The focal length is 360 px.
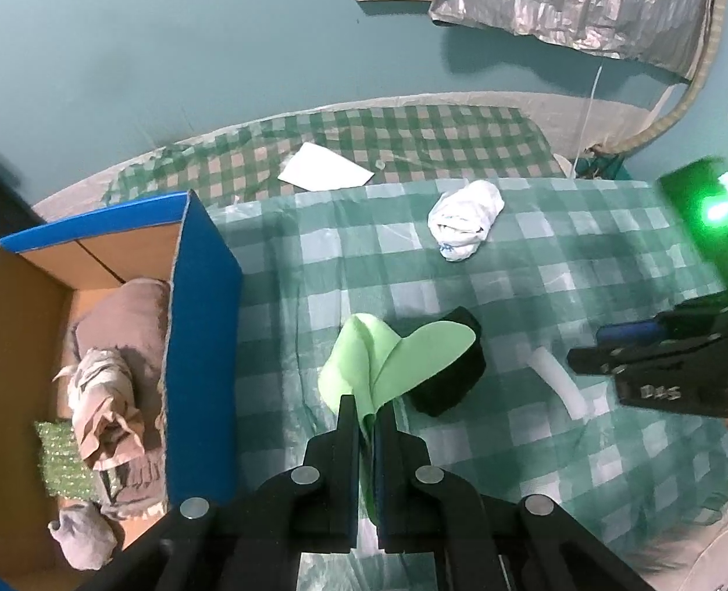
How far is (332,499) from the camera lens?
7.3 centimetres

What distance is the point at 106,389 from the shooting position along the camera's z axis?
0.17m

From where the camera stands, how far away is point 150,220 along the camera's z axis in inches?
8.24

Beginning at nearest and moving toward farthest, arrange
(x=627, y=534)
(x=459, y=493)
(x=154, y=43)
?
(x=459, y=493)
(x=627, y=534)
(x=154, y=43)

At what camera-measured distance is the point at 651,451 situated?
22.9cm

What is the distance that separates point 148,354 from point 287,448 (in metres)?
0.12

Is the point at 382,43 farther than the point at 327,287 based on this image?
Yes

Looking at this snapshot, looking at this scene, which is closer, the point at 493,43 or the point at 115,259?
the point at 115,259

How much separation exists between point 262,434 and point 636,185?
51.3 cm

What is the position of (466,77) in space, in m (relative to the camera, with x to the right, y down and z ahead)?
(0.264, -0.568, 0.774)

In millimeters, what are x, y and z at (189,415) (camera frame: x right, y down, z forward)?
(-95, 64, 169)

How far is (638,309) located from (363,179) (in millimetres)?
603

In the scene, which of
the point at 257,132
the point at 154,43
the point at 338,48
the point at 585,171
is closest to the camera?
the point at 154,43

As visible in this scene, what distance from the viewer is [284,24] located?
559mm

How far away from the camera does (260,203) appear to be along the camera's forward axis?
0.33m

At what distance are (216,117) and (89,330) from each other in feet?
2.23

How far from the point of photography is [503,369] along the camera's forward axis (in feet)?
0.87

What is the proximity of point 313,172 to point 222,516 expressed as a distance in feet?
2.53

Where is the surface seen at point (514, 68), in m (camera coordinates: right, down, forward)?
(0.398, -0.609, 0.746)

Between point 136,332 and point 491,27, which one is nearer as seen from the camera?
point 136,332

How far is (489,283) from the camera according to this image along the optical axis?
296 millimetres

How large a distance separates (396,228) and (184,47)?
645 mm

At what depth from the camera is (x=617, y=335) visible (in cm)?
20.2
